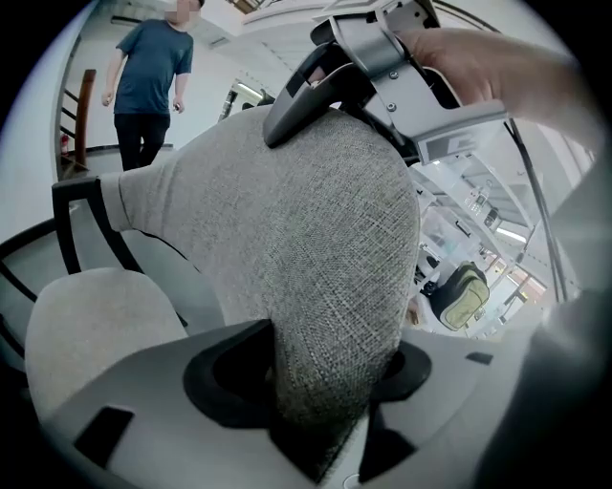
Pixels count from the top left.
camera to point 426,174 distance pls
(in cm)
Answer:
approximately 83.8 cm
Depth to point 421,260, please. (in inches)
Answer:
approximately 47.4 in
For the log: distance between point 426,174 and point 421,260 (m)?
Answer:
approximately 0.812 m
